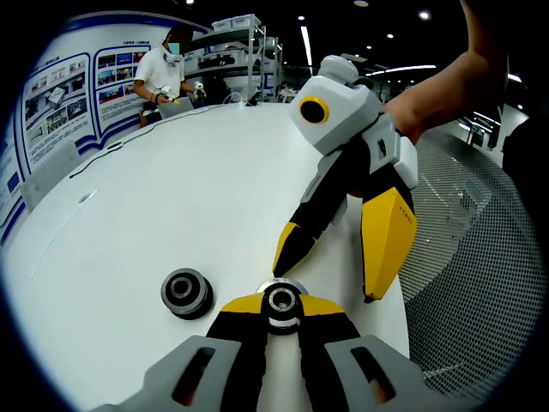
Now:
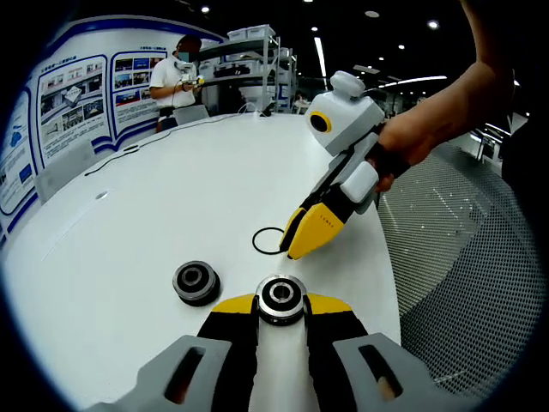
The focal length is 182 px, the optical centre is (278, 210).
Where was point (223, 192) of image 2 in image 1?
[209, 189]
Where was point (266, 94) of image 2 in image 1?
[251, 84]
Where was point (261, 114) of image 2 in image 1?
[247, 104]
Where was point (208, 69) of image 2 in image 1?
[193, 60]
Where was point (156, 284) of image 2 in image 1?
[145, 296]
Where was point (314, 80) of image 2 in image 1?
[300, 69]
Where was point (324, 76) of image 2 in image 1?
[310, 65]
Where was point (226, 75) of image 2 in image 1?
[211, 65]
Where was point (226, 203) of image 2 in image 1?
[214, 201]
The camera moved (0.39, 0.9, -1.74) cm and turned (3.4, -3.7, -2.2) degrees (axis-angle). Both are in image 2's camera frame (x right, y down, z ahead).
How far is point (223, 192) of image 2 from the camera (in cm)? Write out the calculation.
In image 1: (209, 189)
Lens distortion: small
With the camera's turn undone = (209, 189) rotated by (-3.4, 3.7, 2.2) degrees = (223, 198)
Shift in y = 198 - 192 = 6 px, too small to triangulate
Estimated depth ≈ 30.0 cm
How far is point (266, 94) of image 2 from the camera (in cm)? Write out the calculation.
In image 1: (251, 84)
Lens distortion: too large to triangulate
Estimated depth ≈ 190.5 cm
